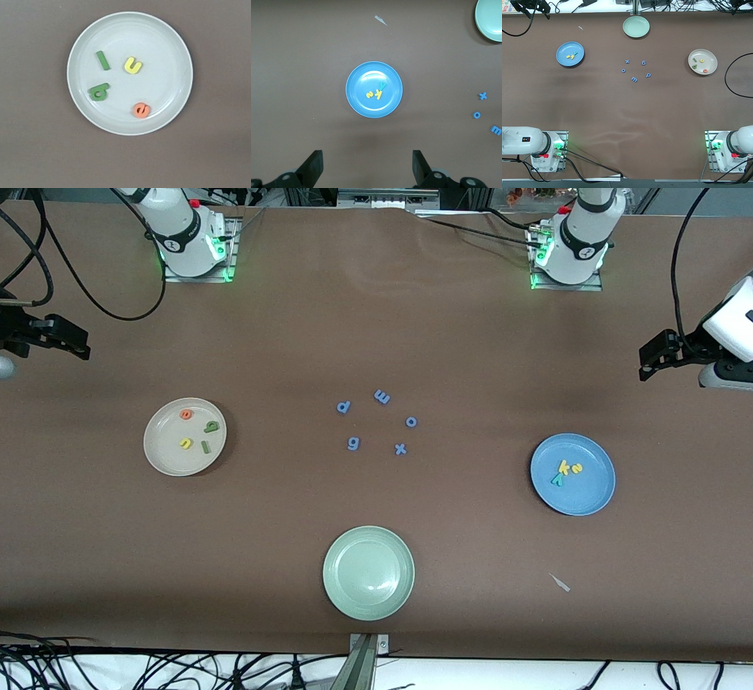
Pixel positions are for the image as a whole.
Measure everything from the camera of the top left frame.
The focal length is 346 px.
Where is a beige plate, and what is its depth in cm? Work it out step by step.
Location: (160, 50)
Edge pixels: (85, 29), (174, 118)
Span in pixels = √((174 - 85)² + (118 - 29)²) = 126 px
True span ≈ 20.0 cm
Depth = focal length × true span / span in pixels = 346 × 20.0 / 126 = 54.9 cm
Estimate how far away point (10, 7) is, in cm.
54.5
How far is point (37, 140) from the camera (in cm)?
59.5
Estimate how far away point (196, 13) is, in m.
0.549
